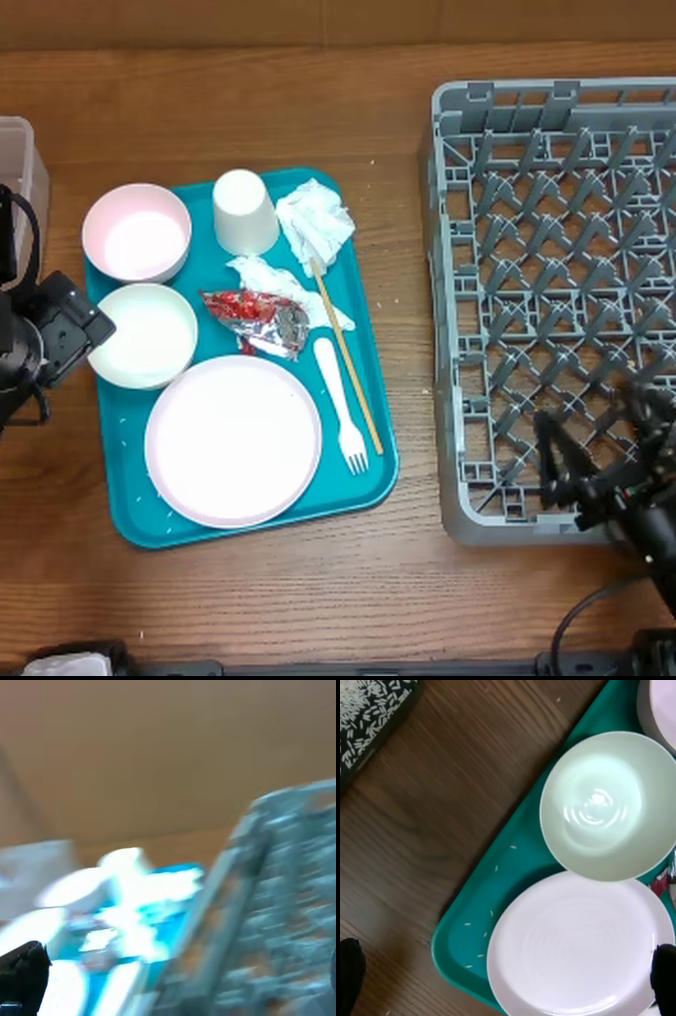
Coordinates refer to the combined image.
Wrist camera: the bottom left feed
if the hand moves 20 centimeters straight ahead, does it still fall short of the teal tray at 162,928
yes

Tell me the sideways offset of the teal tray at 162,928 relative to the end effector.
left 1.6 inches

